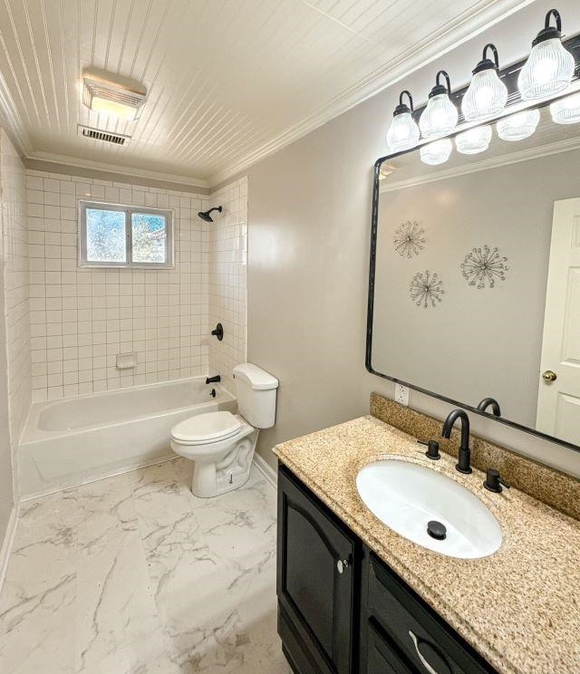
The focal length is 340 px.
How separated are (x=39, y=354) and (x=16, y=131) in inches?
63.6

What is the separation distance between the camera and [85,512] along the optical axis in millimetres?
2145

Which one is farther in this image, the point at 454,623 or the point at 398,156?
the point at 398,156

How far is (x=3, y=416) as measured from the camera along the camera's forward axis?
1.81m

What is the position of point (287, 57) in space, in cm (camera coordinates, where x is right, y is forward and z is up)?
(-1, 138, 114)

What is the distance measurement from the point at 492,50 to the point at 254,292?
6.10 feet

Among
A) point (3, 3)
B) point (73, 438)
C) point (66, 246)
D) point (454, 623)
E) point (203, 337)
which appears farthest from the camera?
point (203, 337)

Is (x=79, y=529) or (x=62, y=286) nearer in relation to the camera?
(x=79, y=529)

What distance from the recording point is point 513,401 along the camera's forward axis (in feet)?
3.55

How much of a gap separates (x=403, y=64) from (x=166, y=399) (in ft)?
10.2

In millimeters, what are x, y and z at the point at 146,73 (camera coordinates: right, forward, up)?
(-642, 1517, 1176)

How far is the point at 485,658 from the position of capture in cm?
60

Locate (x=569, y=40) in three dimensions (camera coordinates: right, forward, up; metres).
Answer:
(0.74, 0.90, 0.79)

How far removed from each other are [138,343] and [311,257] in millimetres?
2094

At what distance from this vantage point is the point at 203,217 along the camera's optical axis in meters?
3.09

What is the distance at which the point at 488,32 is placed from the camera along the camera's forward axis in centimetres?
108

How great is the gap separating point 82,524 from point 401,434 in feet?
6.43

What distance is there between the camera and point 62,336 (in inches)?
113

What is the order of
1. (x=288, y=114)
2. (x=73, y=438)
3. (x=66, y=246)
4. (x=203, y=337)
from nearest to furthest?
(x=288, y=114), (x=73, y=438), (x=66, y=246), (x=203, y=337)

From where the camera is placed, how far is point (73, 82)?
161cm

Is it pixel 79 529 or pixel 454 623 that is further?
pixel 79 529

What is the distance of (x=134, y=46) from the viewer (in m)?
1.33

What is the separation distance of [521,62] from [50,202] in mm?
3119
